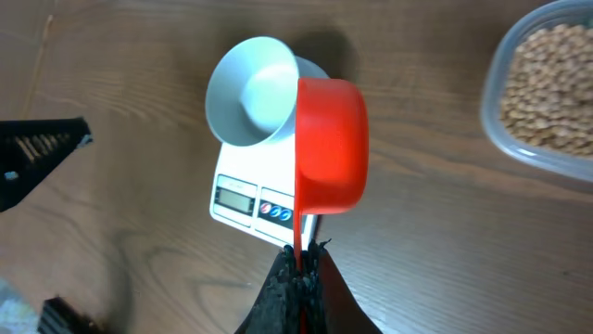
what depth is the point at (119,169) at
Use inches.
21.6 in.
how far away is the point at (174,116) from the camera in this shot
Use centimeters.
49.2 cm.
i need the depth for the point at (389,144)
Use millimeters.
319 mm.
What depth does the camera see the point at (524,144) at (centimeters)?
20.4 cm.
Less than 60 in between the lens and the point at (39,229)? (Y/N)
Y.
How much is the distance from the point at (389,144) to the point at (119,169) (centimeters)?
47.9 cm.
